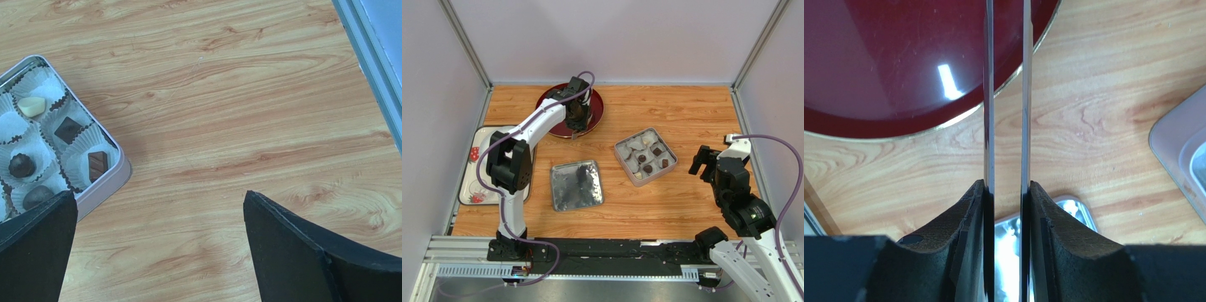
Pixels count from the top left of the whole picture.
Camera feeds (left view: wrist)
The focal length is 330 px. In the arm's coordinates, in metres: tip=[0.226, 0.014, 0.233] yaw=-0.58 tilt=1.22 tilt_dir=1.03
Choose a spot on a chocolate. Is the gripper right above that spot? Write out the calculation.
Chocolate: at (68, 128)
Spot straight below the gripper: (180, 245)
Offset right in the image ≈ -0.131 m
Offset up in the image ≈ 0.134 m
Image right, in the arm's axes = (cos(yaw), sin(yaw)) = (cos(-0.58), sin(-0.58)) = (0.836, -0.548)
Image up, in the arm's axes = (-sin(yaw), cos(yaw)) = (0.548, 0.836)
Move = offset right × image right + offset up × image up = -0.131 × (0.836, -0.548) + 0.134 × (0.548, 0.836) = (-0.036, 0.184) m
Target = tip + move = (0.226, 0.014) + (-0.036, 0.184) = (0.190, 0.198) m
Distance to move = √((-0.036)² + 0.184²) = 0.187 m
Lined up (within 0.02 m)? 0.187 ≥ 0.02, so no
